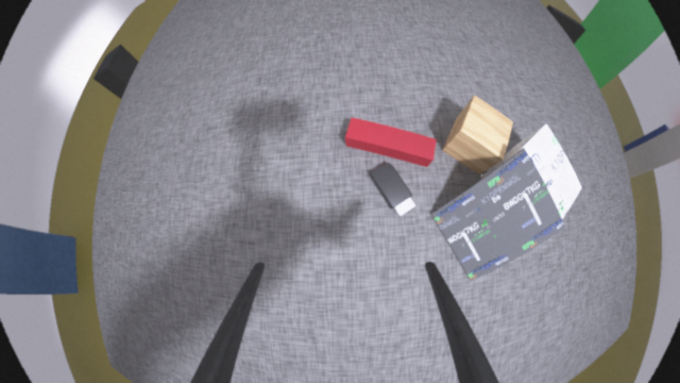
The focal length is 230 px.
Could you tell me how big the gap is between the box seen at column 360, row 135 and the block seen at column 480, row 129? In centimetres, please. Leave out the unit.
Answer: 1.5
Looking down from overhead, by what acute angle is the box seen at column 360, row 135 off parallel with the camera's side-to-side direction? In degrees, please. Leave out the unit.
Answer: 16
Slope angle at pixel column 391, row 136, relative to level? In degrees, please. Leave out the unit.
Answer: 0
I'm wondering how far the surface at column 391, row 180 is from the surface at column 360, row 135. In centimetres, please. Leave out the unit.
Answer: 5.4
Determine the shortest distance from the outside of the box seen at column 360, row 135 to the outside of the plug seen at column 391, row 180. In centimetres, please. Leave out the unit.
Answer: 0.9
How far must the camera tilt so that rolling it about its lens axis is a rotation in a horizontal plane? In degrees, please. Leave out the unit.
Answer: 13
